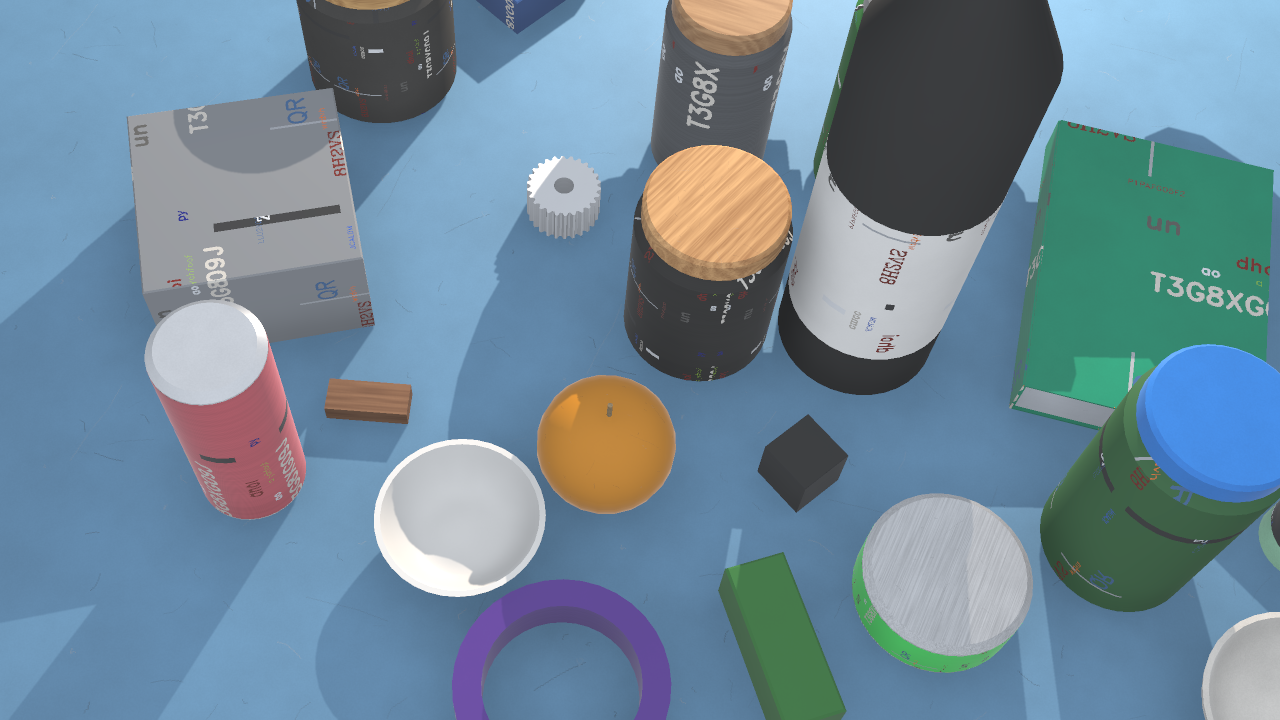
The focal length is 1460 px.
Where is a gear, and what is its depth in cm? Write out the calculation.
Pixel: (563, 197)
Edge pixels: (564, 157), (564, 238)
Span in the image = 238 − 157 = 81 px
Physical span ≈ 4.7 cm
Depth = focal length × physical span ÷ span in the image = 1460 × 4.7 ÷ 81 = 84.7 cm
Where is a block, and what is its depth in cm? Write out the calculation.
Pixel: (368, 401)
Edge pixels: (326, 398), (410, 404)
Span in the image = √((410 − 326)² + (404 − 398)²) = 84 px
Physical span ≈ 4.5 cm
Depth = focal length × physical span ÷ span in the image = 1460 × 4.5 ÷ 84 = 78.2 cm
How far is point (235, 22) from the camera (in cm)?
90.1
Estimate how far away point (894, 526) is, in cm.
72.5
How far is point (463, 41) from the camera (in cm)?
90.6
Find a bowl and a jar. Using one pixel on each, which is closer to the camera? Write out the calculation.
Bowl: at (459, 517), depth ≈ 74.5 cm
Jar: at (1167, 479), depth ≈ 63.7 cm
Compare the depths: 63.7 < 74.5
Answer: jar
